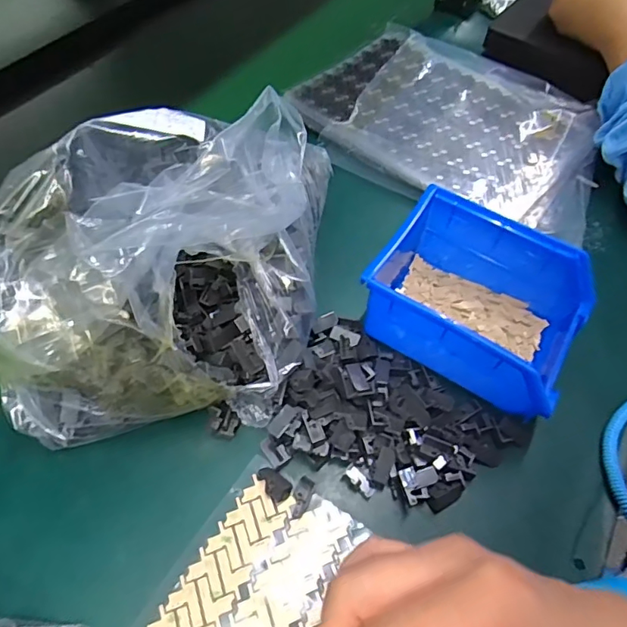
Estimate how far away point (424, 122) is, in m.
0.489
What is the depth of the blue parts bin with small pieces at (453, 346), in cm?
34.7
